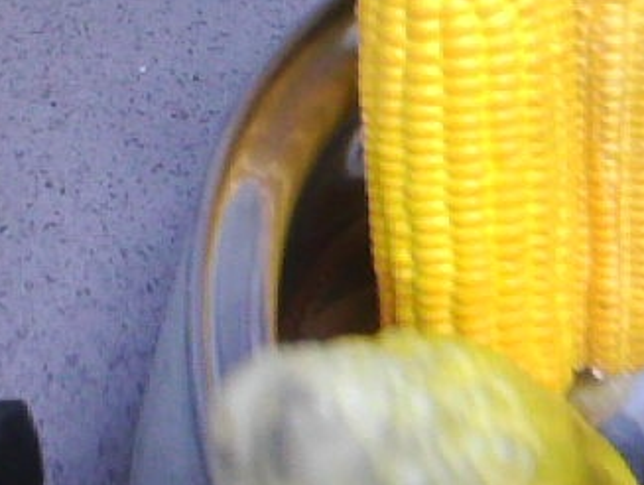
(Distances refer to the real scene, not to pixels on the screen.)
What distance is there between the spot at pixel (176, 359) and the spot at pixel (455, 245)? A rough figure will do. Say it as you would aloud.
Three inches.

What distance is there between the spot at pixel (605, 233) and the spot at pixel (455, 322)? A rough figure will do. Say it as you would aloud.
Two inches.

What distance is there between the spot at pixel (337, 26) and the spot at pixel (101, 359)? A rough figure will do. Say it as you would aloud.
Six inches.

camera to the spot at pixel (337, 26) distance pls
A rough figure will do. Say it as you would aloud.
Nine inches.

